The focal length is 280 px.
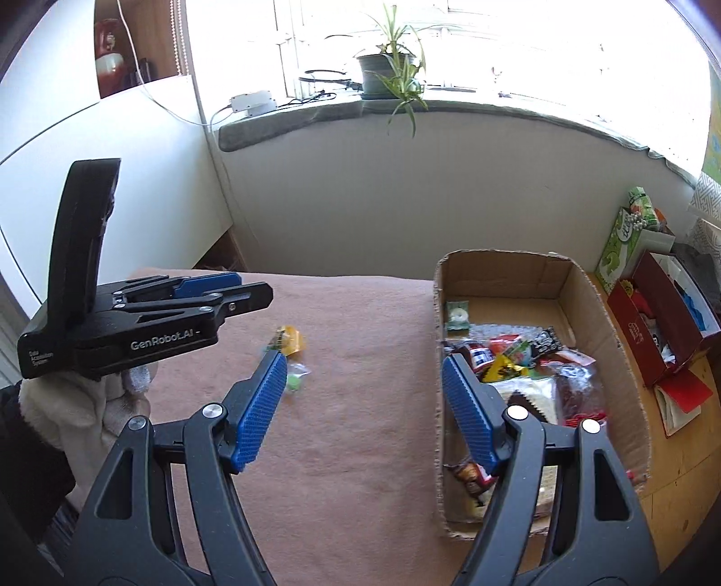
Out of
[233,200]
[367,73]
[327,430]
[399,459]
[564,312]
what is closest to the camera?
[399,459]

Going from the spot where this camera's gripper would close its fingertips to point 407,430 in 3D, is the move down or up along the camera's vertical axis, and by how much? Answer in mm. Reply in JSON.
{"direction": "down", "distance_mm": 85}

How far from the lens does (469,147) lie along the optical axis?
1.777 ft

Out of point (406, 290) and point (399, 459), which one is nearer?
point (399, 459)

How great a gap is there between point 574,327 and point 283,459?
320 millimetres

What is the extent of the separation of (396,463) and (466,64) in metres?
1.428

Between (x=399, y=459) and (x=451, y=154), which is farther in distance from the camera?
(x=451, y=154)

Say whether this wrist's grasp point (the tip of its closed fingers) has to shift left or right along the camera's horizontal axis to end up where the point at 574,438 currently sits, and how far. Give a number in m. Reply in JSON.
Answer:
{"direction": "right", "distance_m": 0.065}

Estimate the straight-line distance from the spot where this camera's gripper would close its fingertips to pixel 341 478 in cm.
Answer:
12.8

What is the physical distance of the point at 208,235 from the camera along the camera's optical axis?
727 mm

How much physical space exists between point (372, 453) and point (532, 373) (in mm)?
161

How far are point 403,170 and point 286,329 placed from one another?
48.8 centimetres

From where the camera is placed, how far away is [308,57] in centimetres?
101.1

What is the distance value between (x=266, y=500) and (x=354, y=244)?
0.683m

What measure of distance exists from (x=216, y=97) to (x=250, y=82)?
202 millimetres

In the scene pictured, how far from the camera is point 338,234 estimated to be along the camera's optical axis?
76.9 centimetres

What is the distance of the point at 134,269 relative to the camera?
475 mm

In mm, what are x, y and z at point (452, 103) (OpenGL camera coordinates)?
(194, 391, -485)

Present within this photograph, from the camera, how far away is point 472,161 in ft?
1.844

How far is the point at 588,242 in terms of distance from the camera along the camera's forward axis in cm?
60.3

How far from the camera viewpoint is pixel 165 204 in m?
0.546

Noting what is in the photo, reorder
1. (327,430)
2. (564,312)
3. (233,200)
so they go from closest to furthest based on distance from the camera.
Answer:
(327,430)
(564,312)
(233,200)

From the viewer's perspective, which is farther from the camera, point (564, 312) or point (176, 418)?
point (564, 312)

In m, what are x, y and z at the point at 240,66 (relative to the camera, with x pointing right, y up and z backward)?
(-0.414, 0.743, -0.660)

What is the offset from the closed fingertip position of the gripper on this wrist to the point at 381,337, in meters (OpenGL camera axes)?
(0.018, -0.018, -0.154)

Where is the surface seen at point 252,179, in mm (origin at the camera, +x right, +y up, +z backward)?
(-308, 294, -700)

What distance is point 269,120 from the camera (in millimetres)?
582
